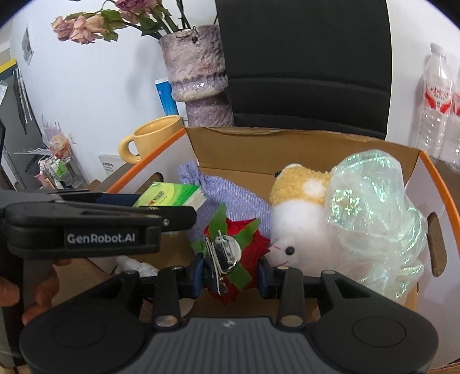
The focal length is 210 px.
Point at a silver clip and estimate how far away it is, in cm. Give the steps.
Position in the image: (224, 251)
Edges: (210, 265), (240, 258)
Size in pixels = √((240 − 210)² + (265 − 258)²) = 31 px
Physical size ≈ 1.8 cm
Distance = focal length × physical size ÷ size in pixels = 210 × 1.8 ÷ 31 = 12.2 cm
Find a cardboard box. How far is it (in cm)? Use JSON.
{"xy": [245, 156], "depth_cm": 29.3}
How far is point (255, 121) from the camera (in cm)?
33.7
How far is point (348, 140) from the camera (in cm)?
21.0
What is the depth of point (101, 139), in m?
0.914
